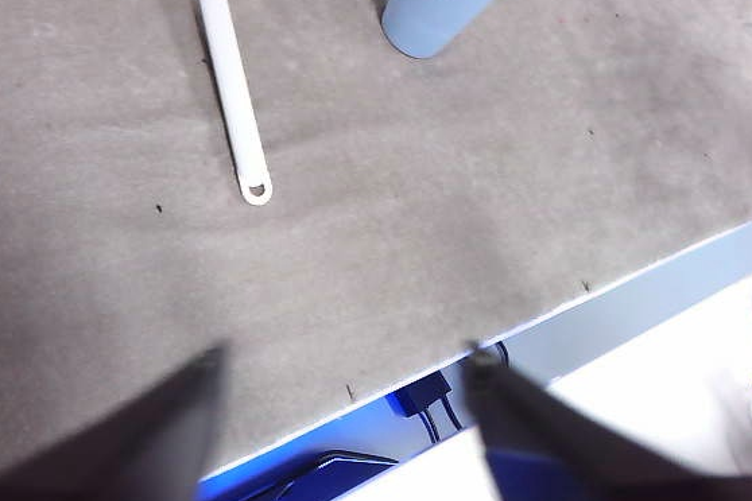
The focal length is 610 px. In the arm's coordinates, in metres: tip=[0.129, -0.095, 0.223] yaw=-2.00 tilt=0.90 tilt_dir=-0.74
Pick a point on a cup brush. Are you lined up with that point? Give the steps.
Cup brush: at (231, 63)
Where the gripper would land if it went straight down: (190, 494)
Offset right in the picture ≈ -0.007 m, ignoring height (the point only appears right of the landing spot because of the viewpoint)
Offset up in the picture ≈ 0.262 m
Picture right, in the arm's axes = (cos(yaw), sin(yaw)) = (cos(-2.00), sin(-2.00)) = (-0.416, -0.909)
Picture up, in the arm's axes = (-sin(yaw), cos(yaw)) = (0.909, -0.416)
Move = offset right × picture right + offset up × picture up = -0.007 × (-0.416, -0.909) + 0.262 × (0.909, -0.416) = (0.241, -0.103) m
Target = tip + move = (0.129, -0.095) + (0.241, -0.103) = (0.370, -0.198) m
Distance to move = √(0.241² + (-0.103)²) = 0.262 m
Lined up (within 0.02 m)? 0.262 ≥ 0.02, so no
